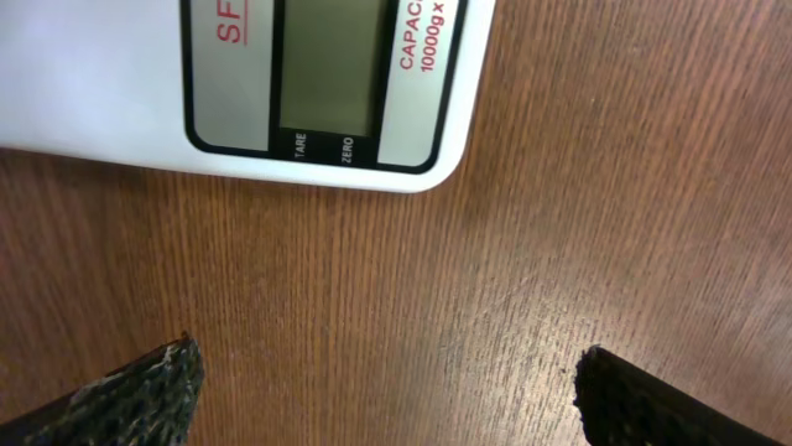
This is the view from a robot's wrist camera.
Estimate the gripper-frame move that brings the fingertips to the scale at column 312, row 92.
left: 1.7 cm; up: 6.0 cm; forward: 1.9 cm

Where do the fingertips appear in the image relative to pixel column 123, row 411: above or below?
above

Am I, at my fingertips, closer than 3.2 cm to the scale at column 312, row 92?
no

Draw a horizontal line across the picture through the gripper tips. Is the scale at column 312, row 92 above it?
yes

